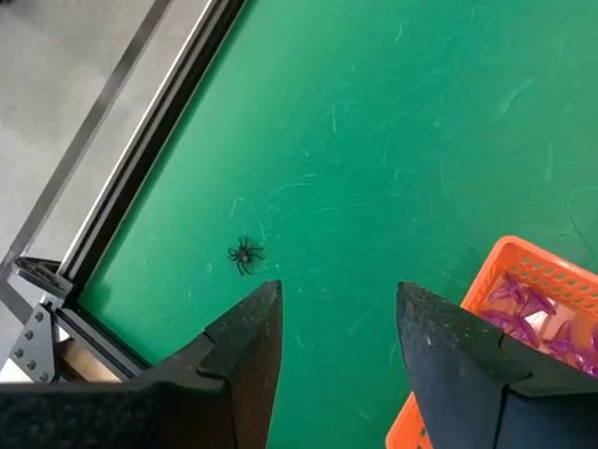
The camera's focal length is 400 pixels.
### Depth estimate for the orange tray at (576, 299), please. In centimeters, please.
The camera is 26.0 centimeters from the orange tray at (576, 299).

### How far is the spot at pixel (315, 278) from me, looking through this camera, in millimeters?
334 millimeters, roughly.

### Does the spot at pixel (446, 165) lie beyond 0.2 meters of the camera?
Yes

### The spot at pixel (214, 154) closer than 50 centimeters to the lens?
Yes

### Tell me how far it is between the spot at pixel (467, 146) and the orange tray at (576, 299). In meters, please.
Roughly 0.133 meters in a straight line.

